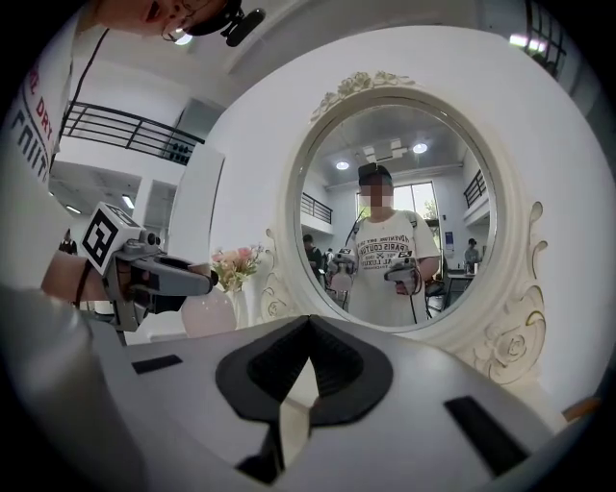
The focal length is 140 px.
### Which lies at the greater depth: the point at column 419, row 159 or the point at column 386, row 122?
the point at column 386, row 122

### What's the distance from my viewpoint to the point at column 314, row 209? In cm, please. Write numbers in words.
thirty-eight centimetres

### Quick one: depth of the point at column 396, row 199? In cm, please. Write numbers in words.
twenty-seven centimetres

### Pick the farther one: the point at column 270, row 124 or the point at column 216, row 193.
the point at column 216, row 193

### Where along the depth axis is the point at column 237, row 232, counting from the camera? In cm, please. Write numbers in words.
sixty centimetres

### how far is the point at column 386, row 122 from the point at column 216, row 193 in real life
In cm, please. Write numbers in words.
one hundred twelve centimetres

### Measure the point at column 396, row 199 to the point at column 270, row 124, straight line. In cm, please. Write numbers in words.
sixty-seven centimetres

